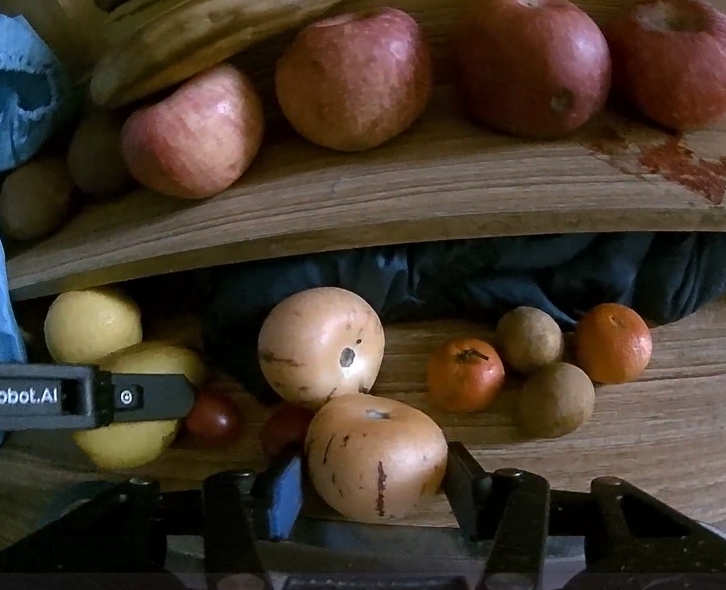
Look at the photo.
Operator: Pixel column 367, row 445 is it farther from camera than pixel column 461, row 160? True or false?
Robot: False.
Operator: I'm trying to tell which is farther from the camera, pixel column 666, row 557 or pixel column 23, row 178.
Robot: Pixel column 23, row 178.
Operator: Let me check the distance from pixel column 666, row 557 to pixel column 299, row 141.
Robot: 0.205 m.
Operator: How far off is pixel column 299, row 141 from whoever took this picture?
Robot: 0.205 m.
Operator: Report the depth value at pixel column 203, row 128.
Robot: 0.160 m.
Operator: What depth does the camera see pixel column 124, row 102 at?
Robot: 0.154 m.
